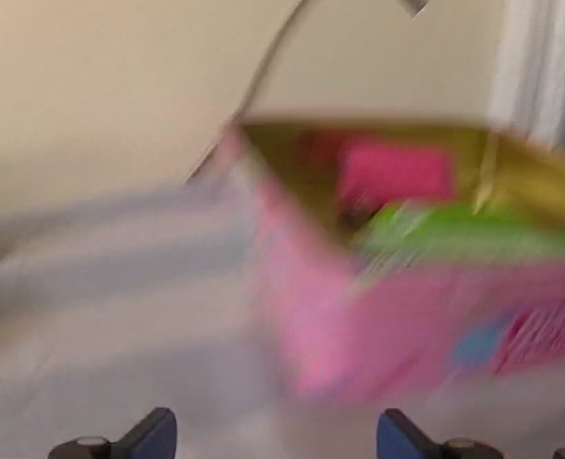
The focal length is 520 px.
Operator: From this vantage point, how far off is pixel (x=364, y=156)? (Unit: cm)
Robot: approx. 44.8 centimeters
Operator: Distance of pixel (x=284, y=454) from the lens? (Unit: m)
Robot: approx. 0.200 meters
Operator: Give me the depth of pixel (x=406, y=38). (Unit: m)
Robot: approx. 0.564 meters
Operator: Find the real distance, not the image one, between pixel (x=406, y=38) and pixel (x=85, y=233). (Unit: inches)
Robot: approx. 16.4 inches
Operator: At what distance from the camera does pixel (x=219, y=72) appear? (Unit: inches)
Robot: approx. 19.0 inches
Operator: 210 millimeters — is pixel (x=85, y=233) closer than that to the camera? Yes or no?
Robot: no
